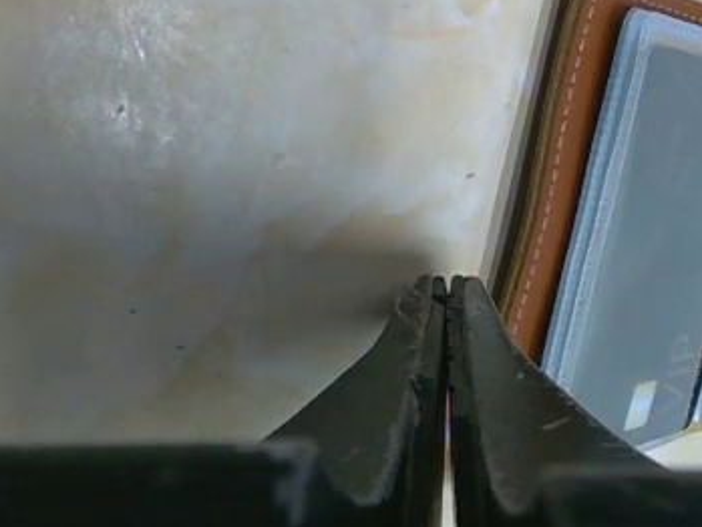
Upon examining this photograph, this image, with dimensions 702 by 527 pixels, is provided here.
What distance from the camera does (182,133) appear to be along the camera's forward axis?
11.6 centimetres

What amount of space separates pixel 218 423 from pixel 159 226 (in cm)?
3.4

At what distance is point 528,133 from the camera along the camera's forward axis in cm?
15.4

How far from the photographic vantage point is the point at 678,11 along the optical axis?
157mm

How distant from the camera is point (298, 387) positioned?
0.143 meters

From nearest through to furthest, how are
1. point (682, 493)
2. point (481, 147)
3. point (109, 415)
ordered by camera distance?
1. point (682, 493)
2. point (109, 415)
3. point (481, 147)

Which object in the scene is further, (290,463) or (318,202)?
(318,202)

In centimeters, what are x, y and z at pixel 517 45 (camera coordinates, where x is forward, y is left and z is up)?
(14.6, -2.9, 3.8)

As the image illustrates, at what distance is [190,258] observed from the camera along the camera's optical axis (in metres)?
0.123

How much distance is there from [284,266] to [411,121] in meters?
0.031

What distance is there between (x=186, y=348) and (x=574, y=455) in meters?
0.066

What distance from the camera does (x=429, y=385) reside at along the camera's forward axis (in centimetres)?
10.1

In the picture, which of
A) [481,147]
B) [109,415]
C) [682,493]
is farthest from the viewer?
[481,147]

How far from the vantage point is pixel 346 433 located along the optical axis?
85mm

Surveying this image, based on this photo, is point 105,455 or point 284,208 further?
point 284,208

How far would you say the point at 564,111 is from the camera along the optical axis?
0.493 feet

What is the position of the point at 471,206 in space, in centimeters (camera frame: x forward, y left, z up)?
(15.2, -2.1, 1.0)

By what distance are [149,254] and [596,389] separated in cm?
9.8

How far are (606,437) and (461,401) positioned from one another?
0.018 metres

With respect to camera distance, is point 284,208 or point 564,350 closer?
point 284,208

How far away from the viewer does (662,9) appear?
0.507 ft

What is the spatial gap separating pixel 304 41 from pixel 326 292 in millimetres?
40

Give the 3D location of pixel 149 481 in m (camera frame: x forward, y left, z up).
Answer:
(0.035, 0.007, -0.008)
